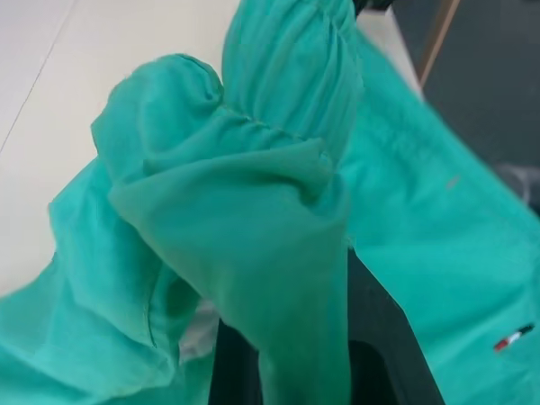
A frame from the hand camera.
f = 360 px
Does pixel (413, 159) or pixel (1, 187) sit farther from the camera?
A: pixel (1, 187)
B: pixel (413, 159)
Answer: A
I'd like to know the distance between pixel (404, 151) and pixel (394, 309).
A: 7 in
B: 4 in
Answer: A
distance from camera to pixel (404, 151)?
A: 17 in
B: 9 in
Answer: B
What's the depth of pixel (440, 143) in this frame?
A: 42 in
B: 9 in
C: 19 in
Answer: B
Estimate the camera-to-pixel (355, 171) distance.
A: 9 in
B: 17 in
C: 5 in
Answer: A
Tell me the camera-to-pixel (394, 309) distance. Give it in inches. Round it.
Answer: 3 in
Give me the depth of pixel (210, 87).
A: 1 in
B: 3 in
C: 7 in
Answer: B
